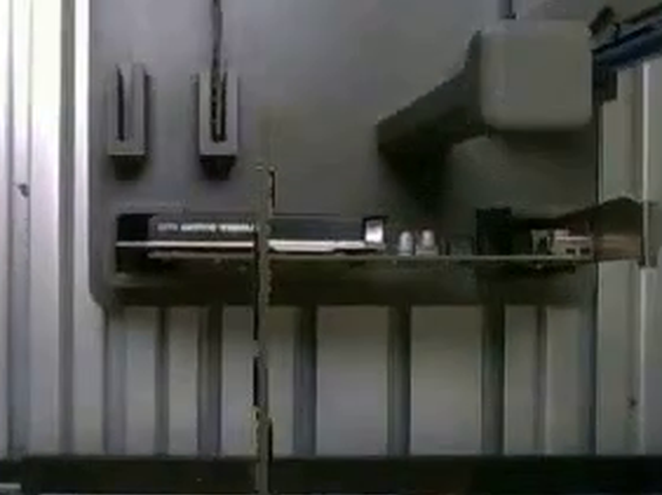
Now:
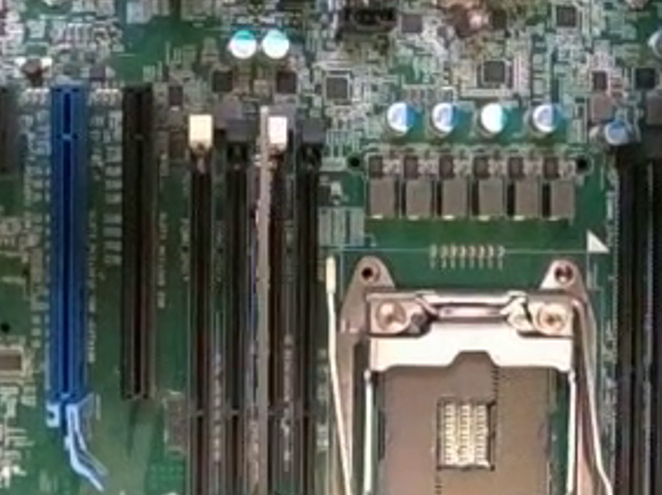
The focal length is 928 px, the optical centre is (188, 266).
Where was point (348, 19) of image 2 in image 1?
out of view
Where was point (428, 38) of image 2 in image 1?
out of view
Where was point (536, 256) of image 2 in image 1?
out of view
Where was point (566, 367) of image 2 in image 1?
out of view
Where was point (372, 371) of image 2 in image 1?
out of view
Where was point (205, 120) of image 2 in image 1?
out of view
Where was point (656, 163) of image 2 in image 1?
out of view
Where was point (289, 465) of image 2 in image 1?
out of view
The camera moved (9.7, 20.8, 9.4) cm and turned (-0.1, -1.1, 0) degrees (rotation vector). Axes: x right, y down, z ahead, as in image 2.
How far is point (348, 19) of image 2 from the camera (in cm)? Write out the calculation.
Same point in image 1: out of view, so can't triangulate
Estimated depth ≈ 26.0 cm
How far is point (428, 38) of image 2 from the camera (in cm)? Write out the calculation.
Same point in image 1: out of view, so can't triangulate
Estimated depth ≈ 26.9 cm
